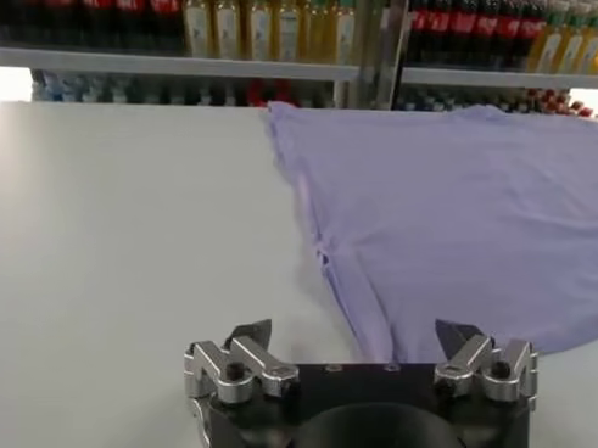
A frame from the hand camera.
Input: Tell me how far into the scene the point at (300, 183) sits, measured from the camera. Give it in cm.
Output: ~39.9 centimetres
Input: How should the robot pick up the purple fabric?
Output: It should gently pinch a raised fold or edge of the cloth and lift slowly so the fabric doesn't snag or bunch up.
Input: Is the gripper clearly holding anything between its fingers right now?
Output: No, its fingers are open and nothing is clearly gripped between them.
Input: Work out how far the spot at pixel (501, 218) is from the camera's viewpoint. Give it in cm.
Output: ~37.4 centimetres
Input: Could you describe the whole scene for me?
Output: A two-fingered black and silver gripper is over a pale, smooth surface with a light purple piece of fabric spread across the right side. Behind it are shelves lined with bottles, some holding dark drinks with red labels and others holding yellowish liquid.
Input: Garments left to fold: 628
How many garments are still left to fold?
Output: There are 628 garments left to fold.
